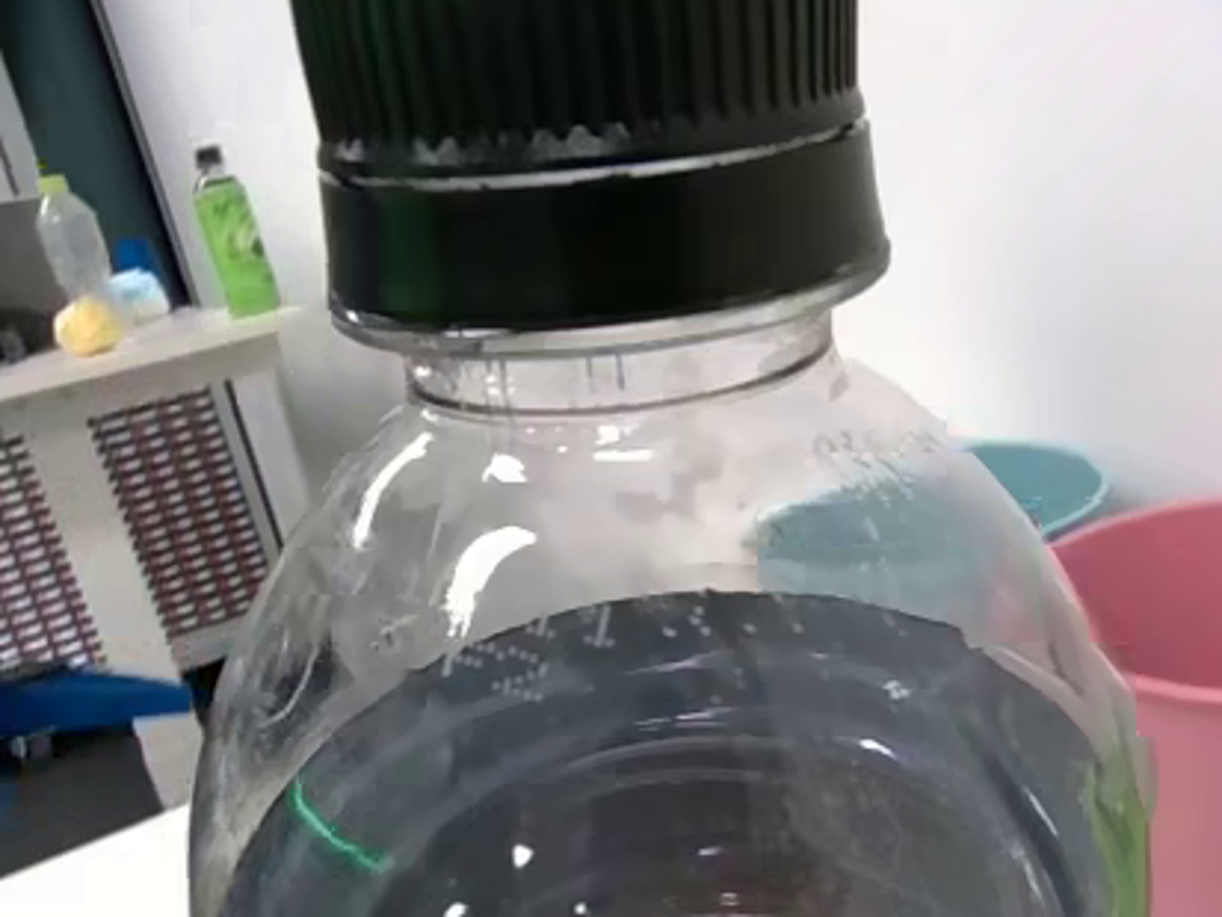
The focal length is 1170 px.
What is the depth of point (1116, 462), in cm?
54.5
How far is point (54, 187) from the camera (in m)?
1.363
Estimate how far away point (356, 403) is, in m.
1.946
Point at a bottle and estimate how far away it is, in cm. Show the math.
Pixel: (223, 208)
Opposite edges: (202, 145), (257, 311)
Size in the image = sqrt((257 - 202)^2 + (311 - 145)^2) = 175 px
True size: about 22.4 cm
Distance from the camera = focal length * true size / size in the image = 1170 * 22.4 / 175 = 149.8 cm
